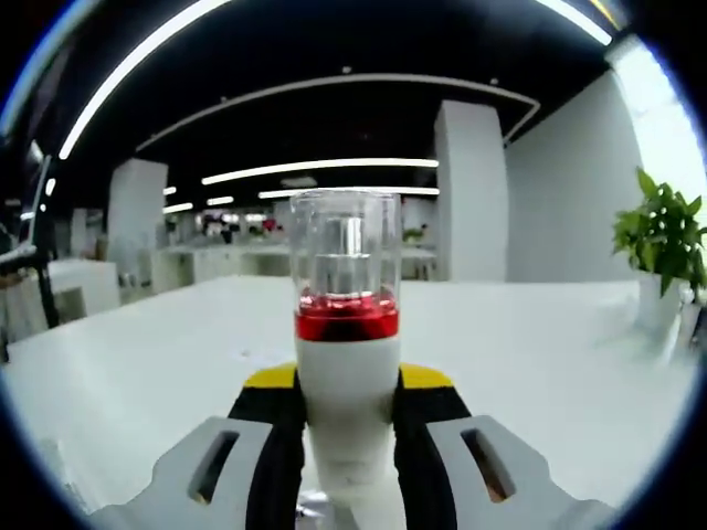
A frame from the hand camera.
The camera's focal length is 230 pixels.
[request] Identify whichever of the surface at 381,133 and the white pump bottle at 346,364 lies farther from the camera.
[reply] The surface at 381,133
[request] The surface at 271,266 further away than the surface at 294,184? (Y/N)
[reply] N
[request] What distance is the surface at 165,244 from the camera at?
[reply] About 10.2 ft
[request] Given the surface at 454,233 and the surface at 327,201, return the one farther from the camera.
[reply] The surface at 454,233
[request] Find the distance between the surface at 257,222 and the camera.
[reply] About 15.7 ft
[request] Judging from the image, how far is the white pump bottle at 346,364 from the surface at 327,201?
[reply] About 0.2 ft
